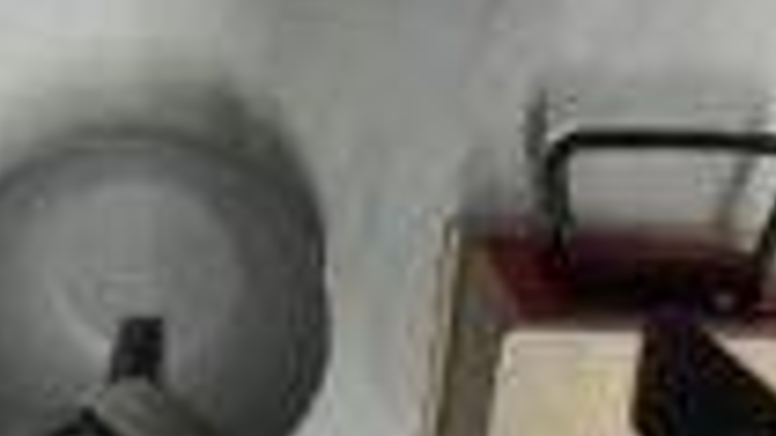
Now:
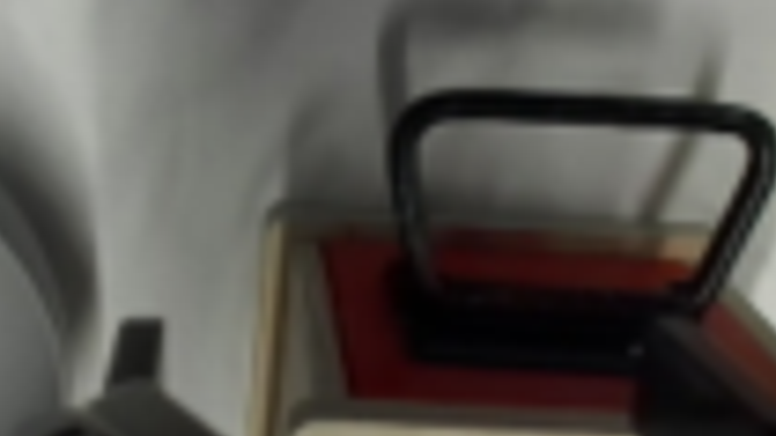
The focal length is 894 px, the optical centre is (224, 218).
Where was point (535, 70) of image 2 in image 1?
[635, 118]
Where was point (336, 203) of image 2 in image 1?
[495, 215]
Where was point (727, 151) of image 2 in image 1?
[771, 167]
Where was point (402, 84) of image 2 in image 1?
[545, 129]
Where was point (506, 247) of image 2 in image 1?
[618, 242]
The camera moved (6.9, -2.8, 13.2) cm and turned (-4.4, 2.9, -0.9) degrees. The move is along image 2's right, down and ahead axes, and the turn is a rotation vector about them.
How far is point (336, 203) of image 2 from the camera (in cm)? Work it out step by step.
In image 1: (495, 215)
Lens distortion: small
Corrected for the turn = (495, 215) rotated by (4.4, -2.9, 0.9) degrees = (448, 151)
Shift in x = 448 − 336 = 112 px
Pixels from centre = 448 − 224 = 224 px
Depth = (focal length × move right − pixels from centre × move ahead) / shift = (894 × 6.9 − 224 × 13.2) / 112 = (6168.6 − 2956.8) / 112 = 3211.8 / 112 = 28.7 cm
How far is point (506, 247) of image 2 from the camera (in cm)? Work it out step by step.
In image 1: (618, 242)
Lens distortion: small
Corrected for the turn = (618, 242) rotated by (4.4, -2.9, 0.9) degrees = (565, 179)
Shift in y = 179 − 247 = -68 px
Pixels from centre = 179 − 218 = -39 px
Depth = (focal length × move down − pixels from centre × move ahead) / shift = (894 × (-2.8) − (-39) × 13.2) / (-68) = (-2503.2 − (-514.8)) / (-68) = -1988.4 / (-68) = 29.2 cm
